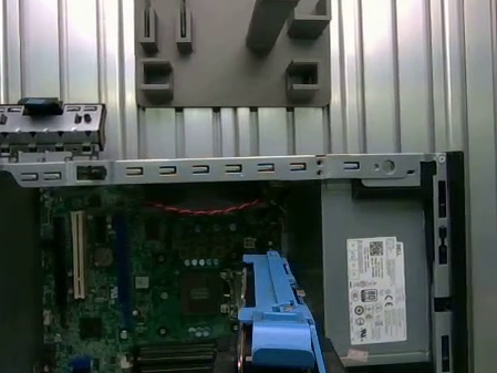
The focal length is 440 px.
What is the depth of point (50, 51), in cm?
45.7
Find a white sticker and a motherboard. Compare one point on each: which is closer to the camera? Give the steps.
White sticker: pixel (376, 259), depth ≈ 32.0 cm
Motherboard: pixel (143, 273), depth ≈ 44.3 cm
Comparison: 32.0 < 44.3
Answer: white sticker
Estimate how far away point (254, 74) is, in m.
0.466
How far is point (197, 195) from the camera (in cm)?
30.8
